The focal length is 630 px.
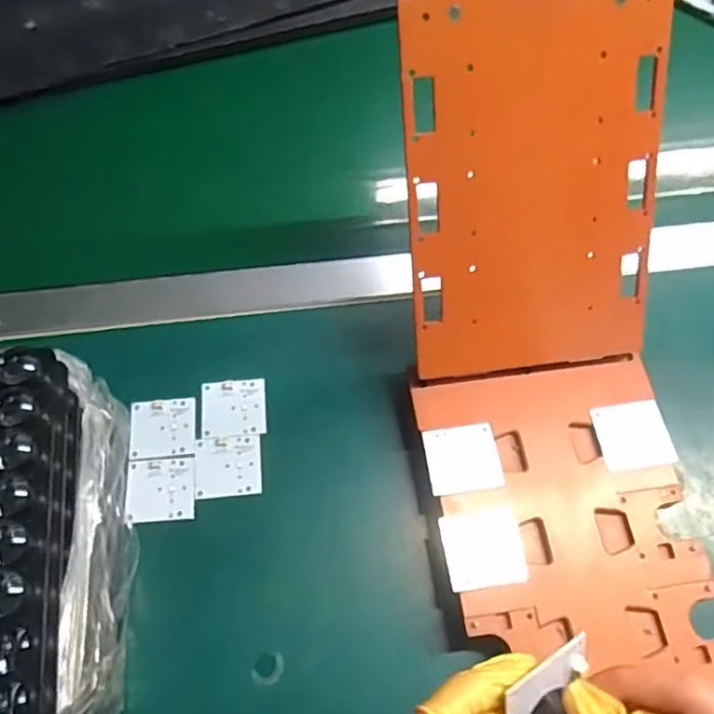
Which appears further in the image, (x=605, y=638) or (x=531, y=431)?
(x=531, y=431)

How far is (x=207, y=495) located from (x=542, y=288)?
0.892 ft

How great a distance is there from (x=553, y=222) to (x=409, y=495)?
0.210 m

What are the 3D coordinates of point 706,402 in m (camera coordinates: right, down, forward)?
(0.265, 0.034, 0.478)

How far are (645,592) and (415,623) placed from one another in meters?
0.146

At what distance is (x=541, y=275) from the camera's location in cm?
41.9

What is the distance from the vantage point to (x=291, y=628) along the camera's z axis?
41.1 cm

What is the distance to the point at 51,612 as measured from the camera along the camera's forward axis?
313mm

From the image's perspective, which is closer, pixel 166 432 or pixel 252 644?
pixel 252 644

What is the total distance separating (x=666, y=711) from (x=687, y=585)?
0.169 meters

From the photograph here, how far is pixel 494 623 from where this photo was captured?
0.383 meters

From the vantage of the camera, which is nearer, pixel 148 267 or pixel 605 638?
pixel 605 638

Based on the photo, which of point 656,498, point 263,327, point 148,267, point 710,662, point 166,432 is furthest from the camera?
point 148,267

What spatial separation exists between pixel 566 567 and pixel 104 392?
31.3cm

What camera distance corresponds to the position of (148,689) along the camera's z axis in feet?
1.300

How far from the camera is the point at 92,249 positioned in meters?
0.752

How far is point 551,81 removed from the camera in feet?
1.226

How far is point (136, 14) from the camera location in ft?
2.055

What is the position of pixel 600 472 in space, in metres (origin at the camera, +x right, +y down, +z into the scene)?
(0.164, 0.077, 0.423)

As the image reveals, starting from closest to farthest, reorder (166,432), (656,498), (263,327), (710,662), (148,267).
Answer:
(710,662) < (656,498) < (166,432) < (263,327) < (148,267)

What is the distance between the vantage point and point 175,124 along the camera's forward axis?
0.632m

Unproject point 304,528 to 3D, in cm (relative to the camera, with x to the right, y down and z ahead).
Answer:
(-3.7, 12.0, 44.0)

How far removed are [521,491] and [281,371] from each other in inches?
8.09
